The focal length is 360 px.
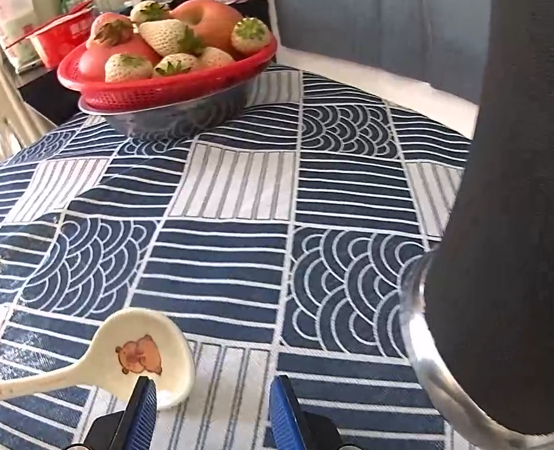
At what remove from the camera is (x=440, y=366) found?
124 mm

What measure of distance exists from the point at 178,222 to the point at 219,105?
11.0cm

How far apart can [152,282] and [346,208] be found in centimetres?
11.3

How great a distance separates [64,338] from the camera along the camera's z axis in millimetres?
145

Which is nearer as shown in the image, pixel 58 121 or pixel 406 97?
pixel 406 97

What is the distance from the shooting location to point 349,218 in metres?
0.20

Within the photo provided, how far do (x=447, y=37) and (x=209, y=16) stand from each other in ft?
0.72

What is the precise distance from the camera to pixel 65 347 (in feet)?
0.47

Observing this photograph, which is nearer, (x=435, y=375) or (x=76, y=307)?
(x=435, y=375)

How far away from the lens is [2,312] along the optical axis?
0.515 ft

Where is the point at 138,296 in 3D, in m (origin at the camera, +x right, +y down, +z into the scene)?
(-0.066, 0.034, 0.163)

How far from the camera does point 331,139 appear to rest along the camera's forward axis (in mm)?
262

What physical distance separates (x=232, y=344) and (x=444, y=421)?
9.4cm

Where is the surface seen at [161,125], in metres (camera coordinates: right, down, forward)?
(-0.082, -0.077, 0.256)

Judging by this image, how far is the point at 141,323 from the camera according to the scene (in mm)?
123

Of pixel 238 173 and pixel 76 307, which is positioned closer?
pixel 76 307

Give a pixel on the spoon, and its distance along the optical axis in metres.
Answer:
[137,355], 0.123 metres

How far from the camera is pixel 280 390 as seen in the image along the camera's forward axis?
0.330ft
